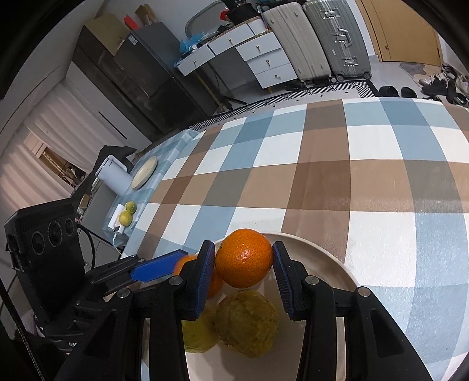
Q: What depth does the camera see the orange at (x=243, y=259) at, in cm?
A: 10.3 cm
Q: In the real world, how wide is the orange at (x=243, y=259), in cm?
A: 3.5 cm
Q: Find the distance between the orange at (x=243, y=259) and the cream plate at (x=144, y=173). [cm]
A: 83.5 cm
